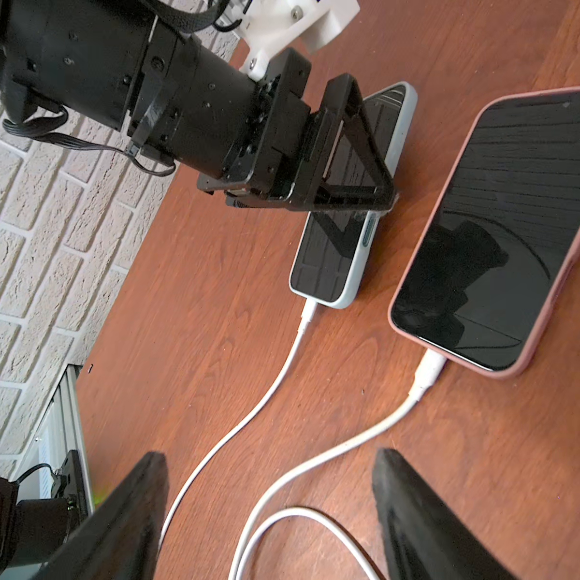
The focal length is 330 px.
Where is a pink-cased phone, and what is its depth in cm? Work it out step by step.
Location: (517, 225)
Opposite edges: (447, 359), (574, 87)
Apparent span = √((574 - 447)² + (359 - 87)²) = 300 px
Actual span ≈ 15.3 cm
Depth = focal length · actual span / apparent span = 330 · 15.3 / 300 = 16.8 cm
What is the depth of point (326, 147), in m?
0.172
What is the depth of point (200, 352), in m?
0.351
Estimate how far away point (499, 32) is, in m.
0.228
